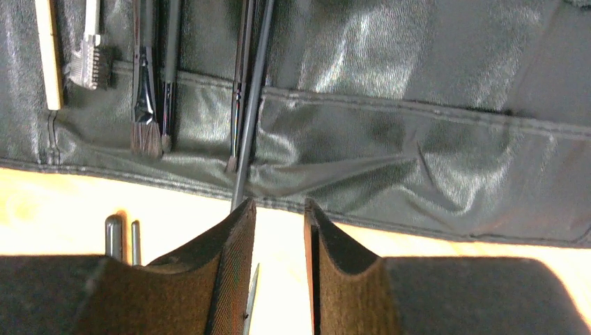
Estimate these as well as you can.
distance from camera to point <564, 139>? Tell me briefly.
Depth: 15.5 cm.
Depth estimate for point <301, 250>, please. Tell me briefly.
Maybe 20.1 cm.
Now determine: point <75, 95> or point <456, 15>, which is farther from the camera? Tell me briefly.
I think point <75, 95>.
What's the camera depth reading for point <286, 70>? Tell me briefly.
Around 16.3 cm.
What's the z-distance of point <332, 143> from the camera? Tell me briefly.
About 17.0 cm from the camera.
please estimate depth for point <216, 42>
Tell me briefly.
Roughly 16.1 cm.
